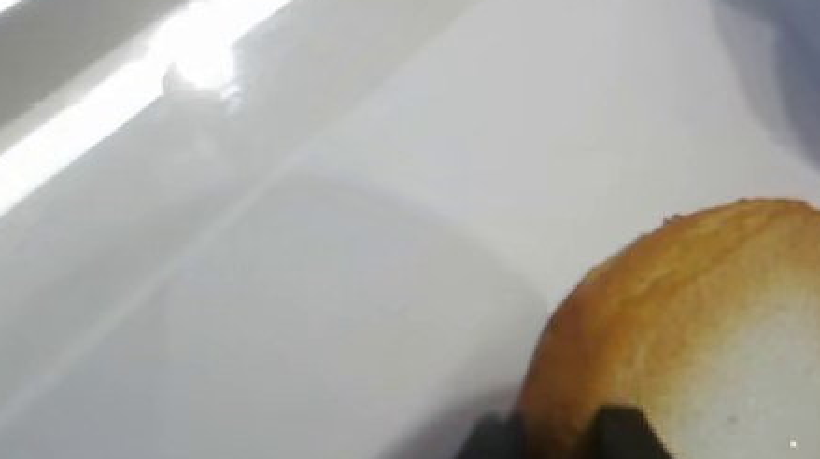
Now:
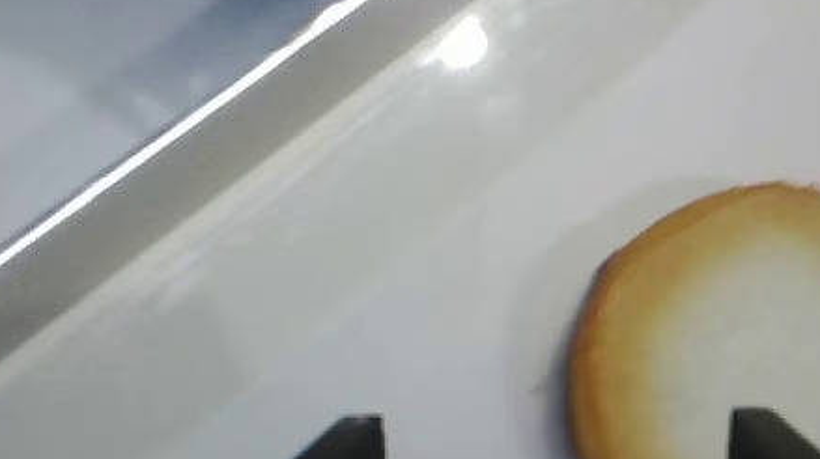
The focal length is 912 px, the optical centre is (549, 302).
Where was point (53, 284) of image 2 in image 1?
out of view
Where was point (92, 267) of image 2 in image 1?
out of view
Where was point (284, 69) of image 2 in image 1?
out of view
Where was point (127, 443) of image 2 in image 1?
out of view
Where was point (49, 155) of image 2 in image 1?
out of view
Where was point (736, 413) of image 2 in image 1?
on the gripper
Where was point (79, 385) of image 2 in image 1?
out of view
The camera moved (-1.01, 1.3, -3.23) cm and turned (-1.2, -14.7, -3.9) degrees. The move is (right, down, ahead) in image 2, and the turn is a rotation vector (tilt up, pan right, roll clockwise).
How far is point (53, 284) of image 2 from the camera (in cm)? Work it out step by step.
Same point in image 1: out of view, so can't triangulate
Estimated depth ~ 16.3 cm
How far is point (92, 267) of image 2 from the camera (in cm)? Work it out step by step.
Same point in image 1: out of view, so can't triangulate
Estimated depth ~ 16.8 cm
